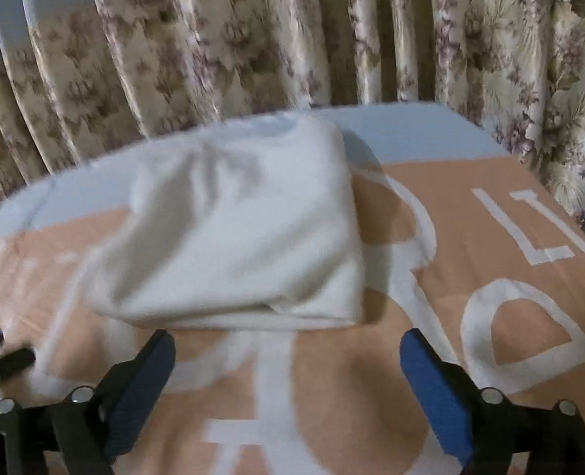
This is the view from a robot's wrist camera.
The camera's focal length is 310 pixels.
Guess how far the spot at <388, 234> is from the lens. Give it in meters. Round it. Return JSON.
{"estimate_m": 0.24}
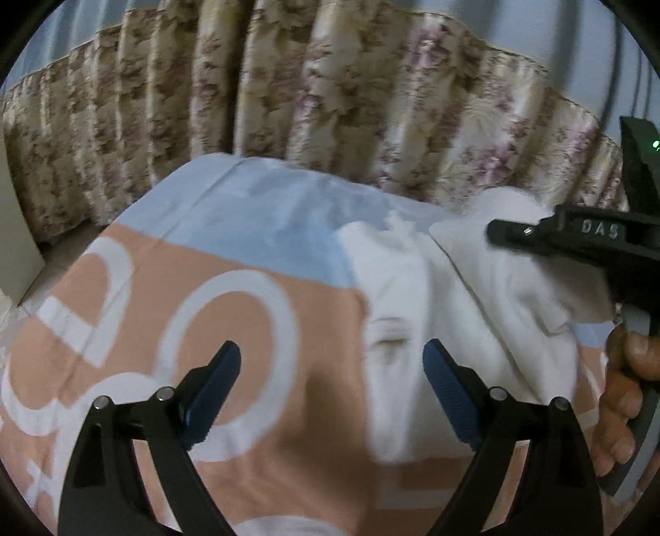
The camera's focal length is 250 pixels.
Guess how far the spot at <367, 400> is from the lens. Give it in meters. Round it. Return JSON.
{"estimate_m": 0.16}
